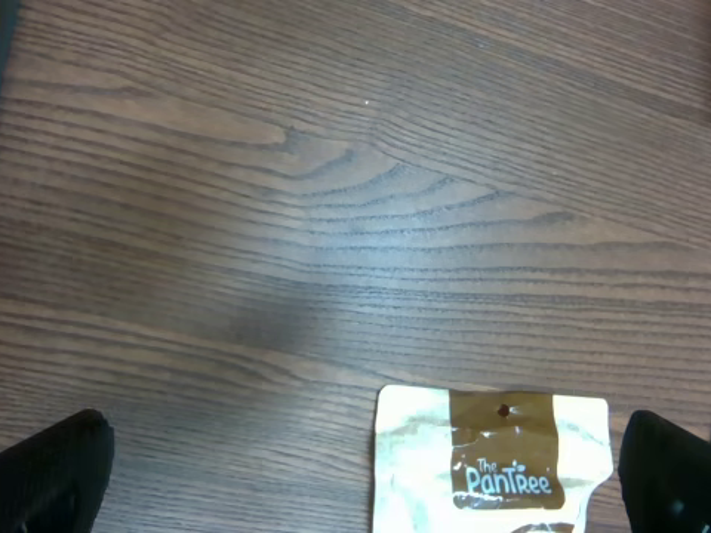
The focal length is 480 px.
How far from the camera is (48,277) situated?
0.805 ft

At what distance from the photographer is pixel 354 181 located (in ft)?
0.909

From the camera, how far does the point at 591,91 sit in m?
0.307

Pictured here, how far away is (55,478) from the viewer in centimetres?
7.9

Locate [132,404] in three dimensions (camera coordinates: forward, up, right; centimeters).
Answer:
(25.4, -7.4, -11.8)

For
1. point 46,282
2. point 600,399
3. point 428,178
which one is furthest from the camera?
point 600,399

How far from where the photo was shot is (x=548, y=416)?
295 mm

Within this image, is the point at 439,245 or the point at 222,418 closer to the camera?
the point at 222,418

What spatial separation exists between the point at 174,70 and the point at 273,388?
18.1 cm

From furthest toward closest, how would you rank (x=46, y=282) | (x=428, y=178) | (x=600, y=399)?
1. (x=600, y=399)
2. (x=428, y=178)
3. (x=46, y=282)

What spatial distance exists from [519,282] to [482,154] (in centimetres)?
8.2

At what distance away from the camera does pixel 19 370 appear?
0.243 metres

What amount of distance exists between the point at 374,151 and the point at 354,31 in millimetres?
69

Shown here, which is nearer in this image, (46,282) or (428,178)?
(46,282)

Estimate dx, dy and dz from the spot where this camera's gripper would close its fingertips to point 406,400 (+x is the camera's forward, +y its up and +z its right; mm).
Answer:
(187, -45, 30)

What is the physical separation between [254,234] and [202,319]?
5.4cm

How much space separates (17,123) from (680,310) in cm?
41.3

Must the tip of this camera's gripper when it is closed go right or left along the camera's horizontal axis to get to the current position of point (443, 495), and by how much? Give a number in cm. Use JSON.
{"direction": "right", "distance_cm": 5.0}

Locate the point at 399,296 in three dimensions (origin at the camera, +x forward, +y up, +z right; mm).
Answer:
(283, -18, 26)

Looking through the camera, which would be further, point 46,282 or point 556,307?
point 556,307

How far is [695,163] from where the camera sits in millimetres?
324

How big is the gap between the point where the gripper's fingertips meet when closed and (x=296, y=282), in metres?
0.181

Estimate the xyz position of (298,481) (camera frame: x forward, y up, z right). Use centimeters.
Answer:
(27.3, -12.3, -3.2)

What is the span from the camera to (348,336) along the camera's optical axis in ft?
0.910

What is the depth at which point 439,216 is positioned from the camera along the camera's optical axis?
0.287 m

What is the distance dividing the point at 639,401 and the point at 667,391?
0.023m

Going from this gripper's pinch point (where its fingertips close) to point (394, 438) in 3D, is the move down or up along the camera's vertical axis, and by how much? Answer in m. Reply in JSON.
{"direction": "down", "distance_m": 0.065}
